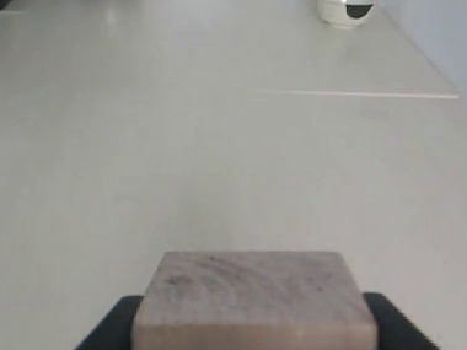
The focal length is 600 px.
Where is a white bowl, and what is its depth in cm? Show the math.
Pixel: (347, 5)
Opposite edges: (317, 3), (372, 8)
Size in pixels = sqrt((372 - 317)**2 + (8 - 3)**2) = 55 px
Physical size ~ 9.9 cm
Depth = focal length * physical size / size in pixels = 600 * 9.9 / 55 = 108.0 cm
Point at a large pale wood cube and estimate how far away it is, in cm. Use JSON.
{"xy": [256, 343], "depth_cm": 9.8}
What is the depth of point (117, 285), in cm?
49.9
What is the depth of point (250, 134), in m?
0.729
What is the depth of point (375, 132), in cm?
75.4
